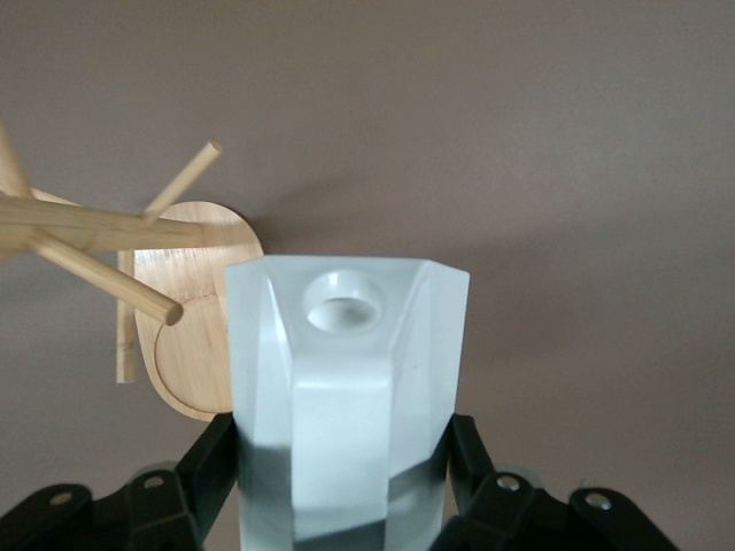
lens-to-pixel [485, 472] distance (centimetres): 11.8
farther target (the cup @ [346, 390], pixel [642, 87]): pixel [642, 87]
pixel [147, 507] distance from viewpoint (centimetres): 9.9
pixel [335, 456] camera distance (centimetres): 10.6
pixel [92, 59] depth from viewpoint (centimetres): 41.4
